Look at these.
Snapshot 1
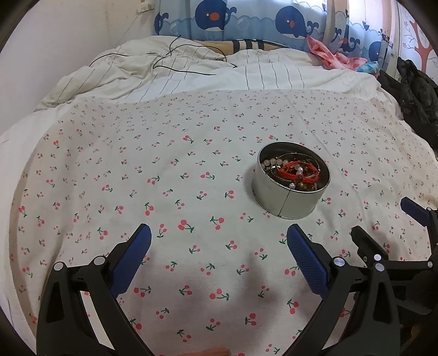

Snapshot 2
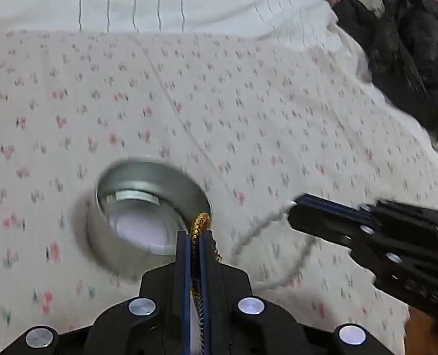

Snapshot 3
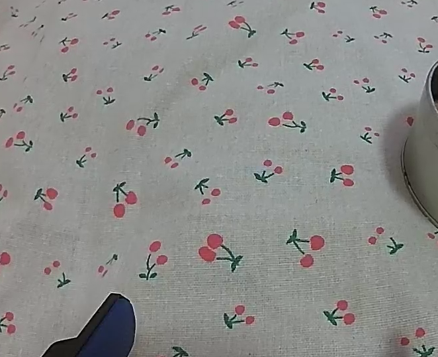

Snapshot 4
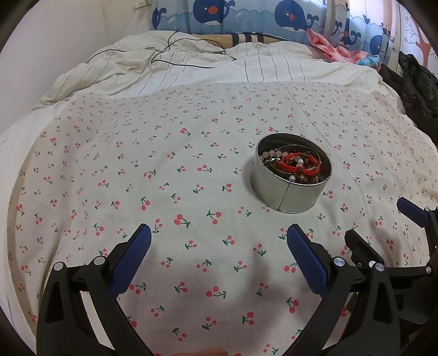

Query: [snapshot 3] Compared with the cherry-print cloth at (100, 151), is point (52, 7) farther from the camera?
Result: Yes
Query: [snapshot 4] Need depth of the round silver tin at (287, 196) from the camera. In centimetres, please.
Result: The range from the camera to the round silver tin at (287, 196) is 16.7 cm.
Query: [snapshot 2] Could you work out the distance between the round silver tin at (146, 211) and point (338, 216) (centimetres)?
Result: The distance from the round silver tin at (146, 211) to point (338, 216) is 17.6 cm.
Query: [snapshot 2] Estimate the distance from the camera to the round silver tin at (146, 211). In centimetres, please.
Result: The round silver tin at (146, 211) appears at a camera distance of 29.7 cm.
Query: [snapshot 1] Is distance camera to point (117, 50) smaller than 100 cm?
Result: Yes
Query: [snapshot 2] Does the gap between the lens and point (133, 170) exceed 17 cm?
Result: Yes
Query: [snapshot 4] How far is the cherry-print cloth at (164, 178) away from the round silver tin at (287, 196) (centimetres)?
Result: The distance separating the cherry-print cloth at (164, 178) and the round silver tin at (287, 196) is roughly 15.7 cm.
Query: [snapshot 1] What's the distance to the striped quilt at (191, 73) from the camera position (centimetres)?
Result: The striped quilt at (191, 73) has a depth from the camera of 55.2 cm.
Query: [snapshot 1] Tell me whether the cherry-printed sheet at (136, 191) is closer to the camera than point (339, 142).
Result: Yes
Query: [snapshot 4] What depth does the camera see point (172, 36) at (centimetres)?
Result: The distance from the camera to point (172, 36) is 63.5 cm.
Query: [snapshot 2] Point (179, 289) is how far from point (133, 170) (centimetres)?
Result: Point (133, 170) and point (179, 289) sit about 21.2 cm from each other.
